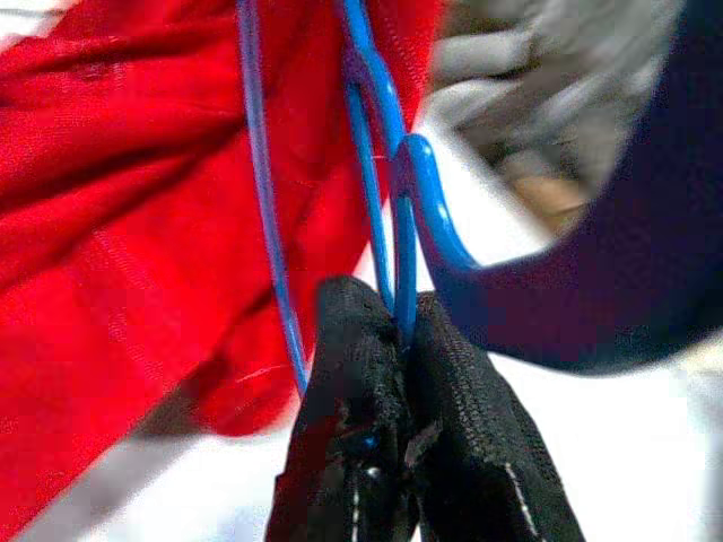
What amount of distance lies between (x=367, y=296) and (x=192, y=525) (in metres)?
0.20

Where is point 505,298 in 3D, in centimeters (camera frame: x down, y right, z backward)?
(0.4, 1.8, -5.8)

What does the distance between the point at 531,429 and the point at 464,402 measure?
0.01m

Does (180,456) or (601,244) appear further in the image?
(180,456)

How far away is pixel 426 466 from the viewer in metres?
0.06

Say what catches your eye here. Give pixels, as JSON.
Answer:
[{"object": "blue hanger", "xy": [380, 171]}]

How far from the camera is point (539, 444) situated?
0.06 meters

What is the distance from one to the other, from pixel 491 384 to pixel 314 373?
2.6cm

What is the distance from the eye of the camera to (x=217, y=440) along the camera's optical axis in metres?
0.24

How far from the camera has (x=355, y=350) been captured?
69 millimetres

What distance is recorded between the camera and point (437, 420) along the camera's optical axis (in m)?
0.06

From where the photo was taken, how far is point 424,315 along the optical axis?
77mm

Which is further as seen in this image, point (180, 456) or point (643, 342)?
point (180, 456)

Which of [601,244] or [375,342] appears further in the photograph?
[375,342]

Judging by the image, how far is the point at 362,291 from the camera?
0.09 m

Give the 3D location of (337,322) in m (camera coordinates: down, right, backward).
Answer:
(0.009, -0.005, -0.078)

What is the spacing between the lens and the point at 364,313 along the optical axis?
0.258ft
